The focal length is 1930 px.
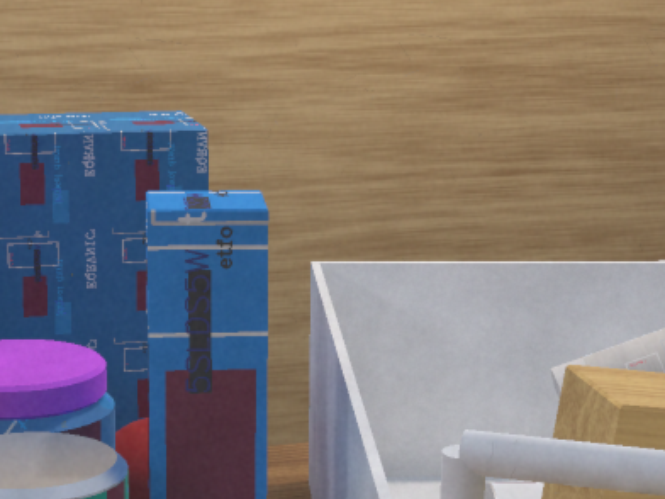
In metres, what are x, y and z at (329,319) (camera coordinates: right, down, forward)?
(-0.001, 0.032, 0.885)

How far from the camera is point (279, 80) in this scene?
1327 millimetres

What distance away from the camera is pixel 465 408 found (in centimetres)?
102.2

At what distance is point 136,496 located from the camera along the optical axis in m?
0.88

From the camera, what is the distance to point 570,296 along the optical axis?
1012 mm

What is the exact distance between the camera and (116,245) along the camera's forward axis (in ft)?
3.15

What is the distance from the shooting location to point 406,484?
1.01 meters

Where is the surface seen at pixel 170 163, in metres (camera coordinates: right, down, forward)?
(-0.080, -0.042, 0.958)

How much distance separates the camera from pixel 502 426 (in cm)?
102.5

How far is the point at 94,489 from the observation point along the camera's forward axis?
2.279 feet

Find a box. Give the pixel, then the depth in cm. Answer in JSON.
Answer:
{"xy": [207, 418], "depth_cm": 75.8}
